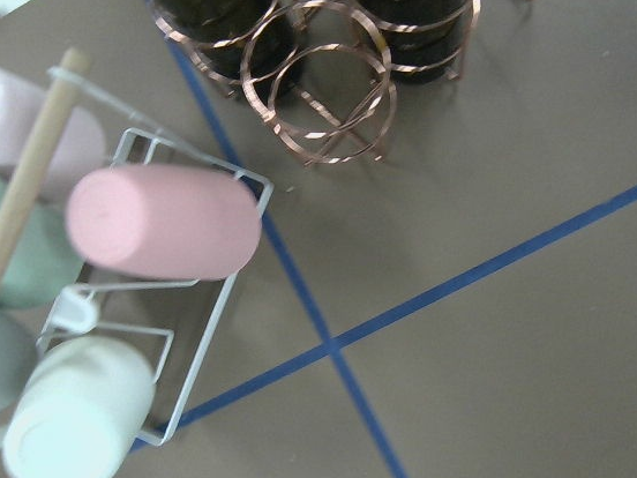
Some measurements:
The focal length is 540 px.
- Is the separation between point x=309, y=427 and the camera under 200 mm?
- No
- Compute the depth of point x=604, y=385 in camera coordinates. I need it in millimeters.
- 379 mm.
- Nearer to camera: point x=112, y=94, or point x=622, y=8?
- Pretty sure it's point x=622, y=8.
- How far is point x=305, y=228 from me, looking through this camera? I need it in millimeters.
- Approximately 429 mm.
- Please verify whether the lens is less than 800 mm from point x=631, y=23.
- Yes
- depth of point x=518, y=271
I need it in millimeters.
- About 397 mm.
